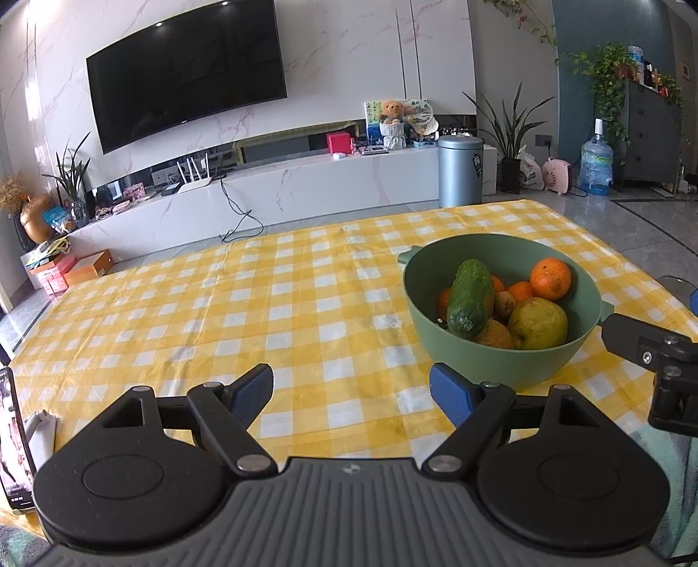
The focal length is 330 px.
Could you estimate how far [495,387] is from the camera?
0.098 m

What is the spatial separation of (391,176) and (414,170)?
14.3 cm

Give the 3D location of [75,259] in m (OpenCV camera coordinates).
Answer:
(-1.884, -0.216, 1.629)

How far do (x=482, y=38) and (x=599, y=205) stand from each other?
1.385 m

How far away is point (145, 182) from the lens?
69.56 inches

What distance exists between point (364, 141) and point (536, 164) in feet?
3.919

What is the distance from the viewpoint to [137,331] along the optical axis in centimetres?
41.2

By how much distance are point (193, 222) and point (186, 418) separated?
1877mm

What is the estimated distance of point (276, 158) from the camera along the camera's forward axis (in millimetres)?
1852

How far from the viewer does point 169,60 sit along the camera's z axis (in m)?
1.283

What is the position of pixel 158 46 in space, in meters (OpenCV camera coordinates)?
(-1.103, -1.403, 1.211)

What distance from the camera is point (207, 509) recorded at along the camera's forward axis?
44 millimetres

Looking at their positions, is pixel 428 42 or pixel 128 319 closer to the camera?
pixel 128 319

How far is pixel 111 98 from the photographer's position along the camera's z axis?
1302mm

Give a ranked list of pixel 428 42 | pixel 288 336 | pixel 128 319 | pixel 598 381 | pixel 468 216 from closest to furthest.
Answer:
pixel 598 381 < pixel 288 336 < pixel 128 319 < pixel 468 216 < pixel 428 42

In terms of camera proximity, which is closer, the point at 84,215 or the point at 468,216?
the point at 468,216

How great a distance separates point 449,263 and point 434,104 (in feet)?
6.167

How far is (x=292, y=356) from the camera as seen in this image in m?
0.346

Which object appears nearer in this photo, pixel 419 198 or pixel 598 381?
pixel 598 381

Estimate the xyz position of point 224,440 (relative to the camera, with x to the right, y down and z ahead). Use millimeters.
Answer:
(-30, 36, 68)

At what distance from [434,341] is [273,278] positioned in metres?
0.304

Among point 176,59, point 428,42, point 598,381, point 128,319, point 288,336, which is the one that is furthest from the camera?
point 428,42

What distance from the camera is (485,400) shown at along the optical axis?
0.289ft
